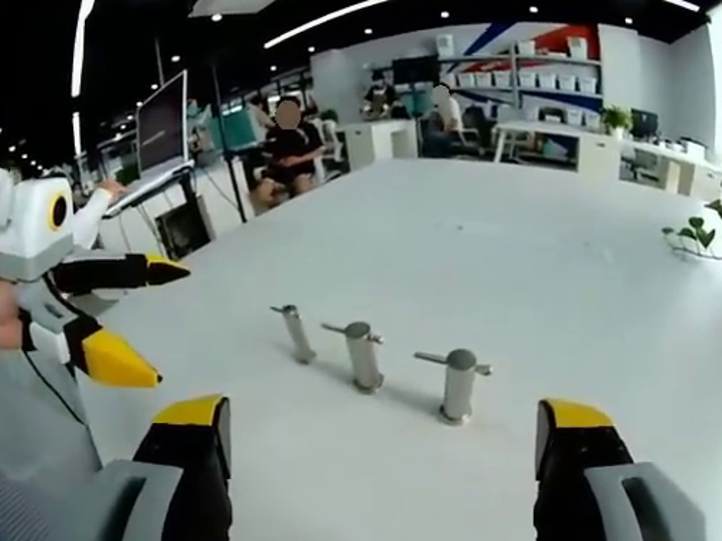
[request] is point x=276, y=330 closer than 200 millimeters to the camera
[reply] no
[request] Of the seated person at x=281, y=146 and point x=118, y=331, which has the smaller depth?
[reply] point x=118, y=331
[request] is point x=553, y=160 closer than 1500 millimeters to the camera
[reply] no
[request] i need the depth for point x=256, y=301
[reply] 390 millimeters
[request] Where along the depth axis is point x=135, y=399, counting from the camera?
[reply] 246 millimeters
[request] Not the pixel distance, the real one: how far is the seated person at x=281, y=146 from point x=118, y=331?
[reply] 2290 millimeters
